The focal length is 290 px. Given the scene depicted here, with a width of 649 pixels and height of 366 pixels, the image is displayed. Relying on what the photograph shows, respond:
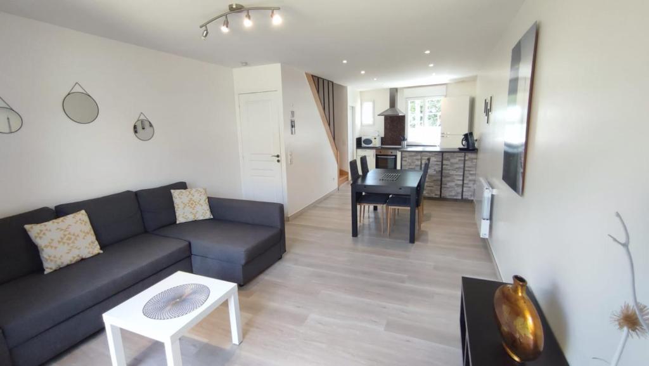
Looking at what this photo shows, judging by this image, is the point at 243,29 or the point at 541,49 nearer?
the point at 541,49

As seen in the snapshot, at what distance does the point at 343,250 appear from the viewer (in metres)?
3.62

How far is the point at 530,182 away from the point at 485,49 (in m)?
2.79

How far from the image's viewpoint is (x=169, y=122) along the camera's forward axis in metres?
3.67

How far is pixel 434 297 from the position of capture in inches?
102

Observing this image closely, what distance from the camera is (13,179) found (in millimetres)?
2395

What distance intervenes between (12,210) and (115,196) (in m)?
0.73

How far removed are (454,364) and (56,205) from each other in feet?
11.4

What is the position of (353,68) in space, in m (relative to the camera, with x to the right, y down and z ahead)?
(0.47, -1.88, 4.82)

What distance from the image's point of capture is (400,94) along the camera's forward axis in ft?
25.8

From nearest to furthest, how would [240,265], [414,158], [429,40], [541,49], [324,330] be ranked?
[541,49] < [324,330] < [240,265] < [429,40] < [414,158]

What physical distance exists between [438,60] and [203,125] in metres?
3.62

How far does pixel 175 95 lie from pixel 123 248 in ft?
6.55

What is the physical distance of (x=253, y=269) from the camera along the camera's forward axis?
2.93 m

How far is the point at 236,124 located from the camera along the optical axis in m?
4.77

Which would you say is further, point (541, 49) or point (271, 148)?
point (271, 148)

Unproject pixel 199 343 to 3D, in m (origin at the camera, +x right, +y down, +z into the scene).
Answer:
(-0.90, 1.16, 2.13)

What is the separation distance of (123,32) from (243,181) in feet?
8.64

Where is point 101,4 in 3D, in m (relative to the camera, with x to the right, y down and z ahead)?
(-1.64, -1.31, 2.16)

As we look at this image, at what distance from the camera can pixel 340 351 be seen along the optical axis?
201cm

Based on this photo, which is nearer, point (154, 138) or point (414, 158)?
point (154, 138)

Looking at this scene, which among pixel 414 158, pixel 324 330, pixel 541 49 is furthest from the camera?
pixel 414 158

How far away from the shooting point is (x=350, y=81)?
6.39m
